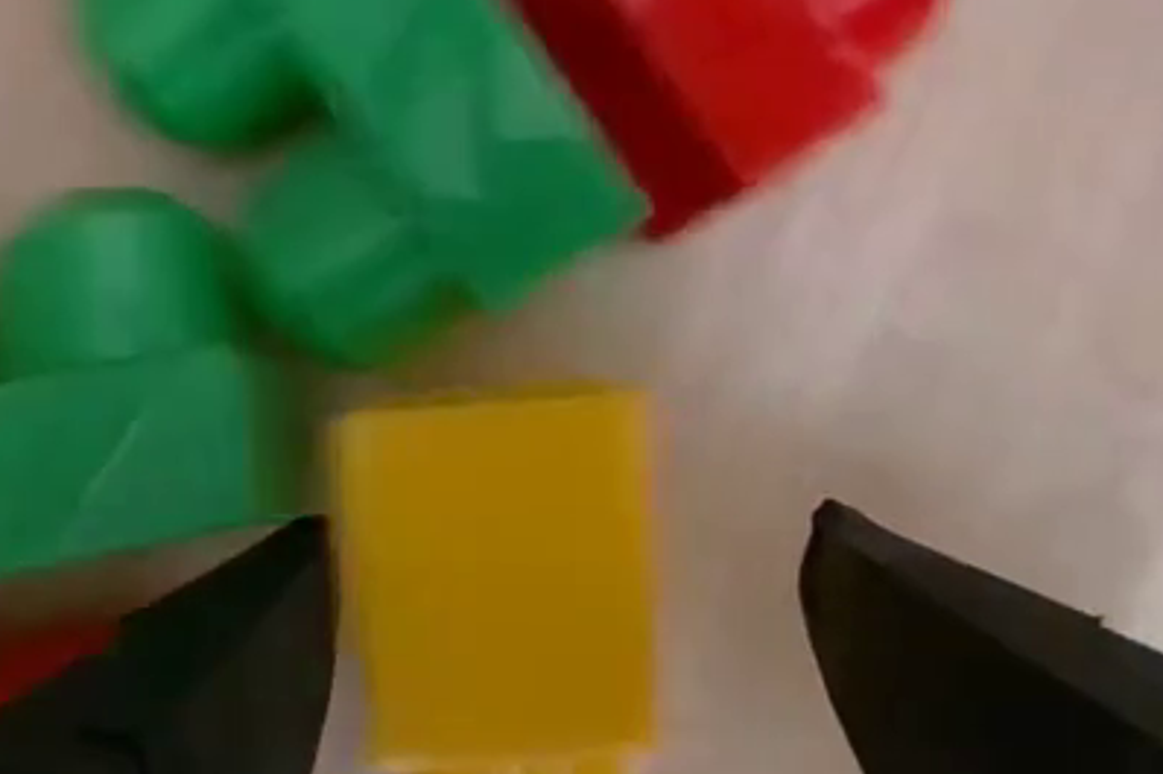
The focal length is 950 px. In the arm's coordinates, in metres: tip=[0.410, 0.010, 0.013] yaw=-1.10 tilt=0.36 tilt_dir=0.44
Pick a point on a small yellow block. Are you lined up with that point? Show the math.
Small yellow block: at (489, 576)
Where the gripper would land: (572, 550)
Offset right in the picture ~ -0.010 m
Offset up in the picture ~ 0.001 m
Picture right, in the arm's axes = (cos(yaw), sin(yaw)) = (cos(-1.10), sin(-1.10)) = (0.454, -0.891)
Picture up, in the arm's axes = (-sin(yaw), cos(yaw)) = (0.891, 0.454)
Move = offset right * picture right + offset up * picture up = -0.010 * (0.454, -0.891) + 0.001 * (0.891, 0.454) = (-0.004, 0.009) m
Goal = tip + move = (0.410, 0.010) + (-0.004, 0.009) = (0.406, 0.019) m
Distance to move = sqrt((-0.004)**2 + 0.009**2) = 0.010 m
Lined up (within 0.02 m)? 0.010 < 0.02, so yes
